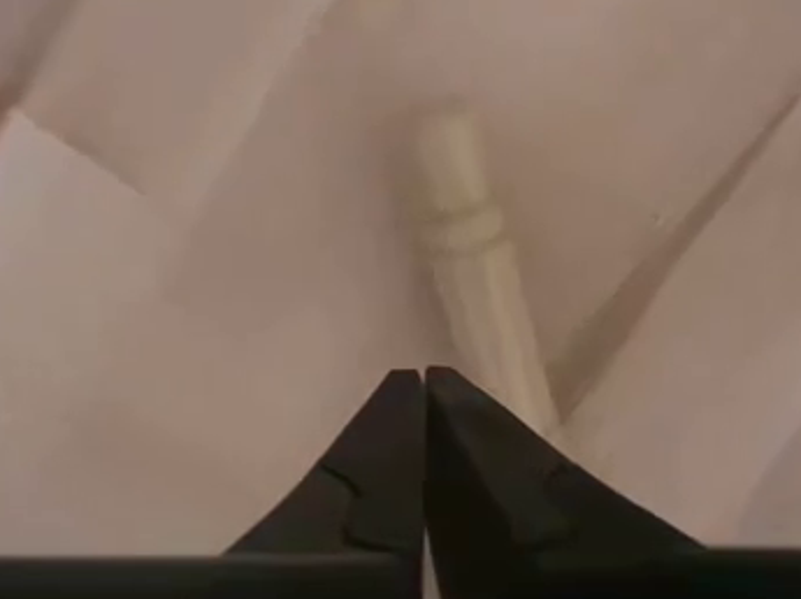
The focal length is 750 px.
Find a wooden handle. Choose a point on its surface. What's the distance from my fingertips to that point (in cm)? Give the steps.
Where the fingertips would meet: pixel (423, 399), depth ≈ 10.9 cm
Wooden handle: pixel (472, 268), depth ≈ 15.3 cm
Ahead = object depth - fingertip depth = 15.3 - 10.9 = 4.4 cm
Right of the fingertips ≈ 1.4 cm
Down from the fingertips ≈ -1.9 cm
Distance = sqrt(ahead^2 + right^2 + down^2) = sqrt(4.4^2 + 1.4^2 + (-1.9)^2) = 5.0 cm
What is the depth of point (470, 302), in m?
0.154
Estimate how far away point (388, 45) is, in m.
0.156
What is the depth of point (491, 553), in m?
0.072
